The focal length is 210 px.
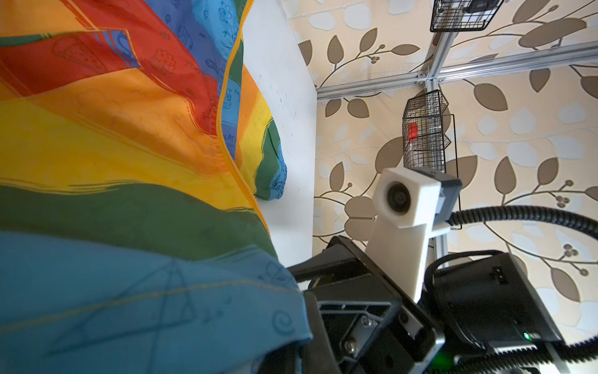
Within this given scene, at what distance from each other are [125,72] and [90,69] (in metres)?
0.02

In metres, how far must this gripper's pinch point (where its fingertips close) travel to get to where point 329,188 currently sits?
0.73

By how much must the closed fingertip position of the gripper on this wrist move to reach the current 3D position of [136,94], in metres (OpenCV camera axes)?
(-0.121, -0.116, 0.061)

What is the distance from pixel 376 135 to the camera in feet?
2.59

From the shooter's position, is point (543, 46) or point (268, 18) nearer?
point (268, 18)

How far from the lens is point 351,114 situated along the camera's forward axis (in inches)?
32.86

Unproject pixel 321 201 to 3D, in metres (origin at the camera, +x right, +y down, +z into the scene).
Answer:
(0.087, 0.052, 0.817)

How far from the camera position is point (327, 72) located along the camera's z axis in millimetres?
761

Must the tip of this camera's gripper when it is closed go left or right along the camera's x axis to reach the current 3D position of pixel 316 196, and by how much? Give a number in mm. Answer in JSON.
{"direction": "right", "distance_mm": 71}

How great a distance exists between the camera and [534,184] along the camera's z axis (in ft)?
2.02

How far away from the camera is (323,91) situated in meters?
0.85

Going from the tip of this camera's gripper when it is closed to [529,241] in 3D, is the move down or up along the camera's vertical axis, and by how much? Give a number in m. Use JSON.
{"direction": "down", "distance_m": 0.095}

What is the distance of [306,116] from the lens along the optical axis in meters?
0.68

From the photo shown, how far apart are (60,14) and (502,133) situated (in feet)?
3.15

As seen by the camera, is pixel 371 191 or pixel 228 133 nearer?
pixel 228 133

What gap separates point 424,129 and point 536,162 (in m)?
0.33

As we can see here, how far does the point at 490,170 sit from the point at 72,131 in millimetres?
909

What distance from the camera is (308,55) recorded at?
2.266 feet

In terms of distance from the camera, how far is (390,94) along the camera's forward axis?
797mm

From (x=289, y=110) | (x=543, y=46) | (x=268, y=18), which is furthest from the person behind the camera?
(x=543, y=46)

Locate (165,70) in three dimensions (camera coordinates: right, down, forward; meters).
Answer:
(-0.112, -0.092, 0.175)

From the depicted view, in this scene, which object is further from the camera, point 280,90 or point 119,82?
point 280,90

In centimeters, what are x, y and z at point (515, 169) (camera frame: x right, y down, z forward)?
(66.2, -5.3, 63.6)

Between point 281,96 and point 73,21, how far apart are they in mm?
386

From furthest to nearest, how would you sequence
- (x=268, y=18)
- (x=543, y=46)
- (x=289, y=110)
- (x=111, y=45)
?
(x=543, y=46)
(x=289, y=110)
(x=268, y=18)
(x=111, y=45)

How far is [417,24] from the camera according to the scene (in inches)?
22.46

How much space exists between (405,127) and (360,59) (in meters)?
0.27
